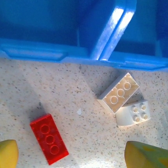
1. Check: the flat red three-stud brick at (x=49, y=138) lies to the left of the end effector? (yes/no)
yes
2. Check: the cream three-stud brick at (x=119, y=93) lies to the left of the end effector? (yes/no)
no
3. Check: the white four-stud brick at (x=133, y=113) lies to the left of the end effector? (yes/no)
no
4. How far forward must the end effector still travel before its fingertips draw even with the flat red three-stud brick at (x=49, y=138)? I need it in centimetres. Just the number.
8.9
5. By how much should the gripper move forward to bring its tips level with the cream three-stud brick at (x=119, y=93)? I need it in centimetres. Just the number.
14.4
